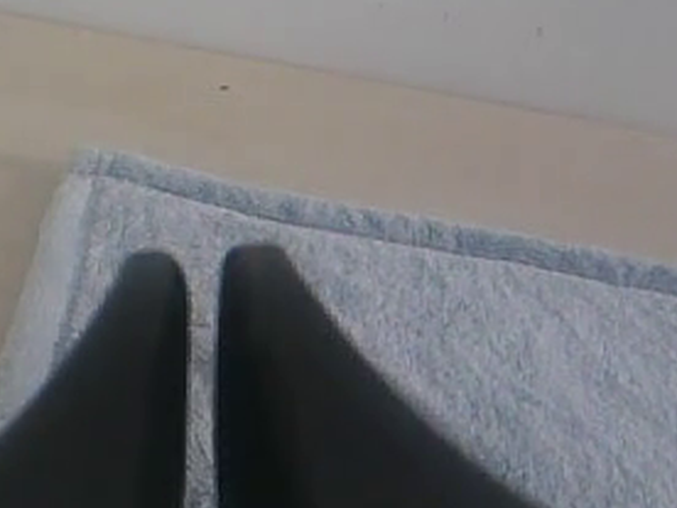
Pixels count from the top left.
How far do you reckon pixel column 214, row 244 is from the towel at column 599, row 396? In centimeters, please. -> ~16.2 centimeters
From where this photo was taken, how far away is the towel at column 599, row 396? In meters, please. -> Close to 0.487 meters.
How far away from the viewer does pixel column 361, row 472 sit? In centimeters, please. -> It's roughly 7.9 centimeters from the lens.
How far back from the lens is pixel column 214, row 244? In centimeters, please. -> Looks like 51.5 centimeters.
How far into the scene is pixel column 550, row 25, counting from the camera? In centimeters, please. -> 67.9 centimeters or so.
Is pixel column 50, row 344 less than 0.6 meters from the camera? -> Yes
